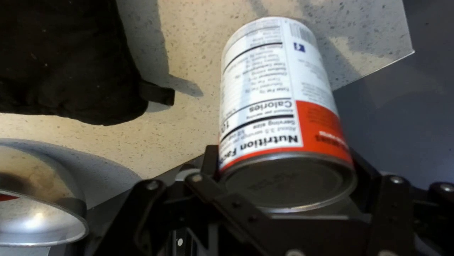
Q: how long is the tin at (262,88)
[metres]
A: It's 0.128 m long.
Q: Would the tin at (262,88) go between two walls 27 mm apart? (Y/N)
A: N
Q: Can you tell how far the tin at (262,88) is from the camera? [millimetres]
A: It's about 139 mm away.
